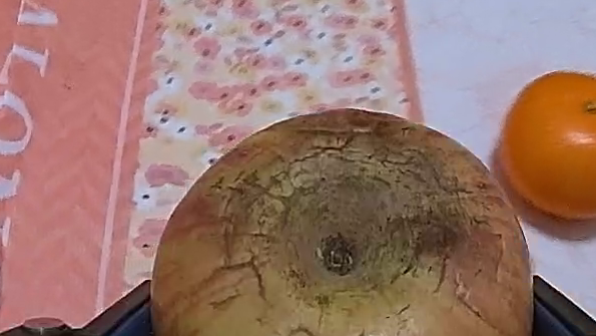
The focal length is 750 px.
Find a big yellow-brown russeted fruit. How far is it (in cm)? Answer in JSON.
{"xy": [342, 298], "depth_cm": 10.9}
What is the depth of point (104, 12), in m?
0.298
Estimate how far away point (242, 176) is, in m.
0.126
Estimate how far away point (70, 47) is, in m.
0.281
